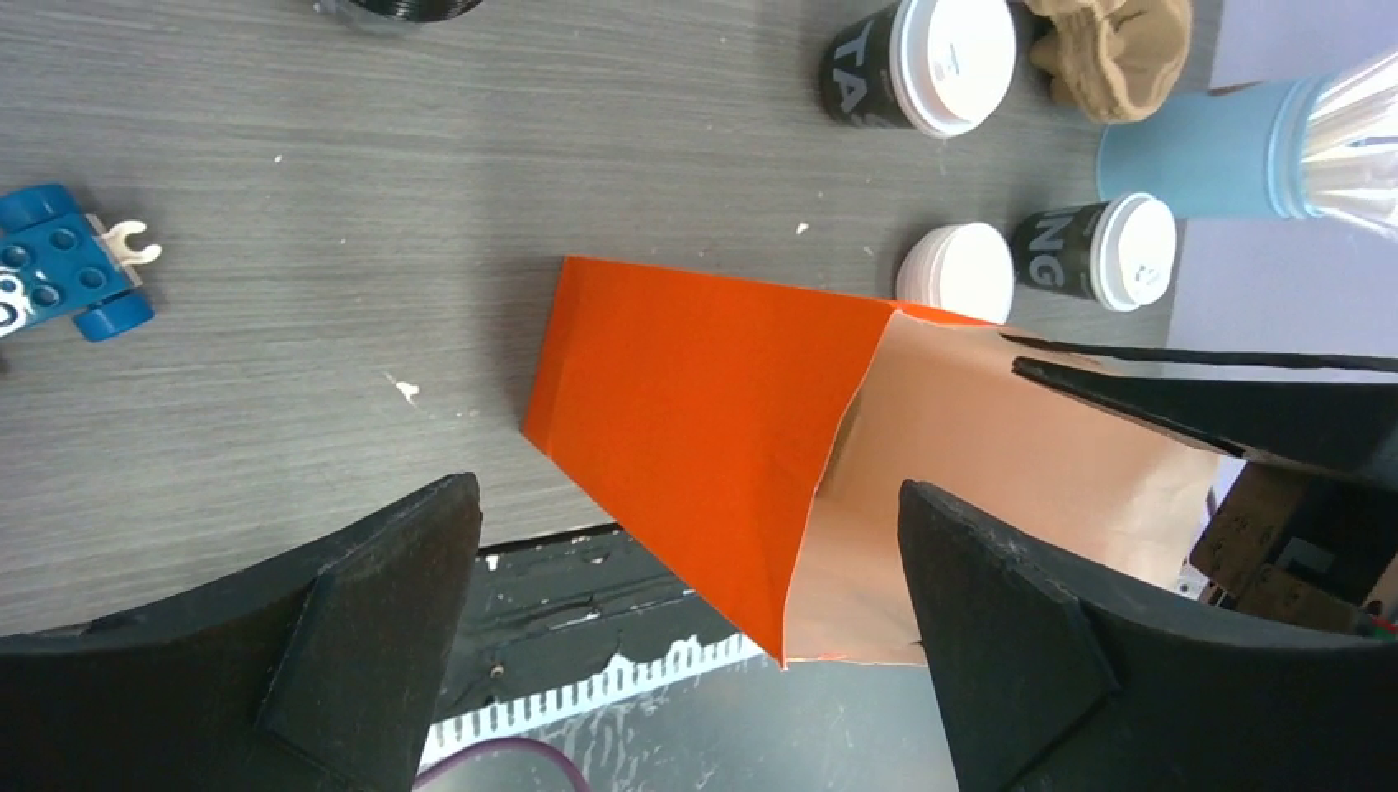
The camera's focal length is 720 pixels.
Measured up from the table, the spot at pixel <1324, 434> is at 347 millimetres.
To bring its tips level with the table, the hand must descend 286 millimetres.
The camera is 410 millimetres above the table.
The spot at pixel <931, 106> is 100 millimetres above the table.
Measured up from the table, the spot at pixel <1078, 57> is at 55 millimetres.
